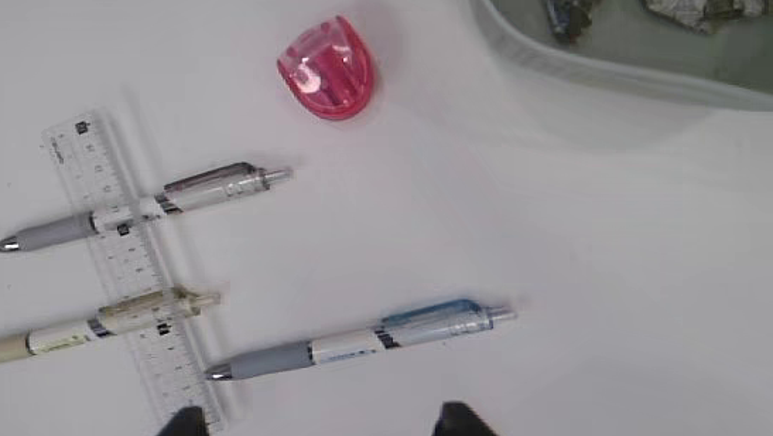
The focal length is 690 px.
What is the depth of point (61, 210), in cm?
34.1
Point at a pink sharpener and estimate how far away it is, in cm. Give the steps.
Position in the image: (325, 65)
Edge pixels: (304, 34), (359, 111)
Size in pixels = √((359 − 304)² + (111 − 34)²) = 95 px
Real size ≈ 4.2 cm
Distance from the camera = focal length × real size ÷ size in pixels = 690 × 4.2 ÷ 95 = 30.5 cm
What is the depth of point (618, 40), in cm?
30.1
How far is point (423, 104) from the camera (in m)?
0.316
